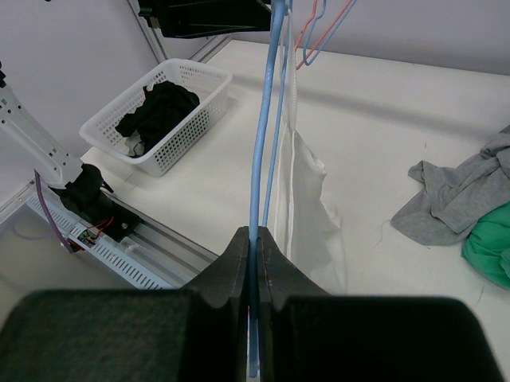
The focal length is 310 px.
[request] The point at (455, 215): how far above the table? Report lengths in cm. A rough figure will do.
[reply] 4 centimeters.
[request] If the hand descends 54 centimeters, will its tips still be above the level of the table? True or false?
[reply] False.
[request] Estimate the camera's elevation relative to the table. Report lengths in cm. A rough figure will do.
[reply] 52 centimeters.
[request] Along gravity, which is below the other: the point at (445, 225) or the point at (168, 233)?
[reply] The point at (168, 233).
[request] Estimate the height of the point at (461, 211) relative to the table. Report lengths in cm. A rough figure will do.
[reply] 5 centimeters.
